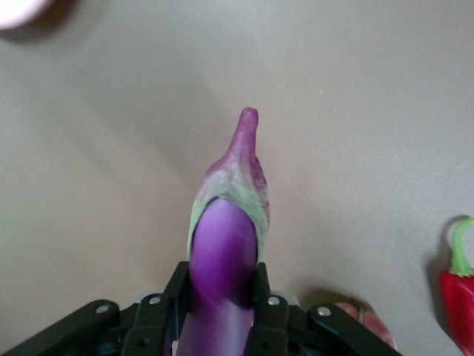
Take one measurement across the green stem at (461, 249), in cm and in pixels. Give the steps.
Physical size ≈ 5.0 cm
Endpoints: (461, 220), (461, 276)
Size in pixels = 276 - 220 = 56 px
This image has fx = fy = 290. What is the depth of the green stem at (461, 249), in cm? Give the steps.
Distance from the camera = focal length * physical size / size in pixels = 290 * 5.0 / 56 = 25.9 cm
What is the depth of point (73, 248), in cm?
37.7
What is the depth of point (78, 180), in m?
0.353
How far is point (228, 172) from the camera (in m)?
0.128
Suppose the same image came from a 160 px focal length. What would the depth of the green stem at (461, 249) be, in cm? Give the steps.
Distance from the camera = focal length * physical size / size in pixels = 160 * 5.0 / 56 = 14.3 cm
